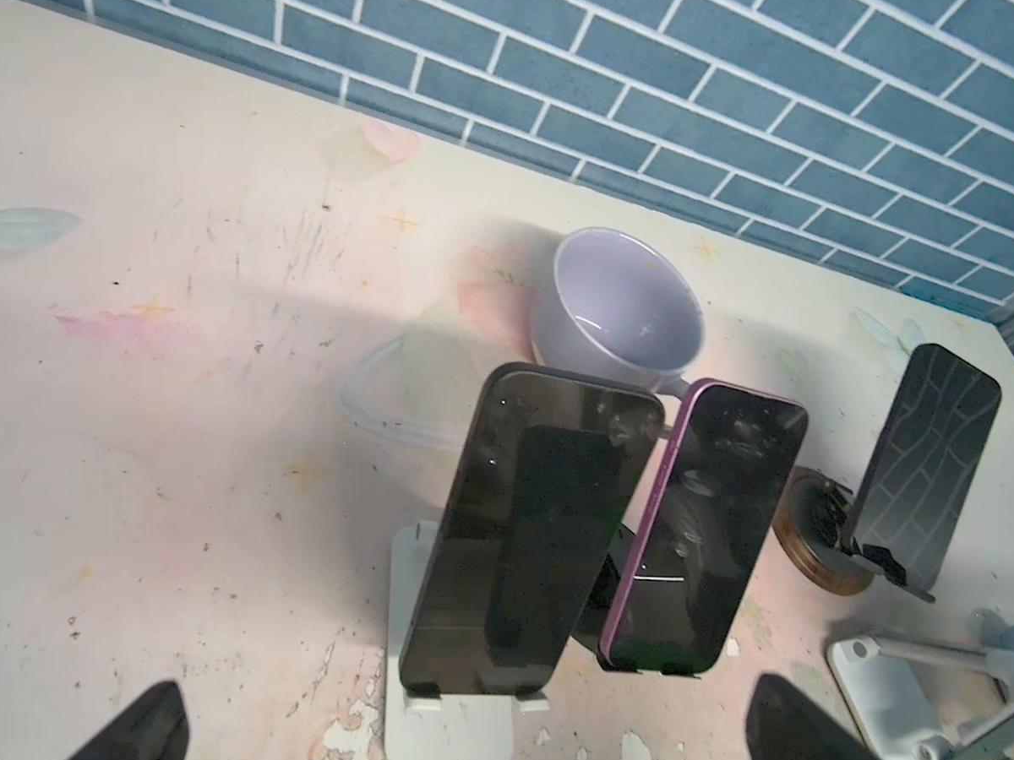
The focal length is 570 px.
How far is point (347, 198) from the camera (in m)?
0.456
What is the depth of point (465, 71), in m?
0.526
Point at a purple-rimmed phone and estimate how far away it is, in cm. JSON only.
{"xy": [740, 430], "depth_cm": 27.7}
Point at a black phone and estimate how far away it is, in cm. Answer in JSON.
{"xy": [560, 437], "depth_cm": 20.6}
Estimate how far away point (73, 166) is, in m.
0.388
